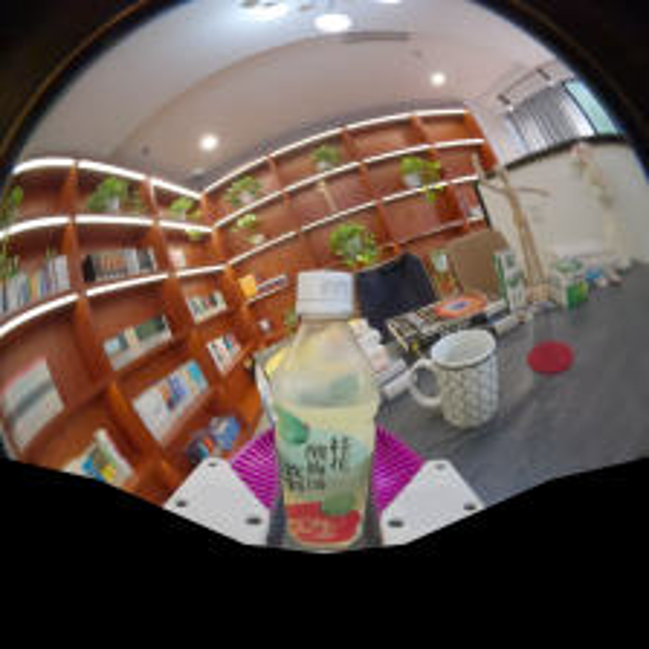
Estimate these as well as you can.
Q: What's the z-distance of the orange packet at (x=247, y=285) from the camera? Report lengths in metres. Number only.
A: 2.486
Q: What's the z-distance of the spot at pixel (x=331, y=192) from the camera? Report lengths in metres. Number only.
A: 2.254
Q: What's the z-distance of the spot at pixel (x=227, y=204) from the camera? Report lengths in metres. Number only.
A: 2.343
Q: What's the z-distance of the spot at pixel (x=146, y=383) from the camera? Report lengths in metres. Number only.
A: 1.262
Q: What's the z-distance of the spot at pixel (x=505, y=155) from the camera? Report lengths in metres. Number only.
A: 1.779
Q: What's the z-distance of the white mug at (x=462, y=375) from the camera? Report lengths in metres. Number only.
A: 0.224
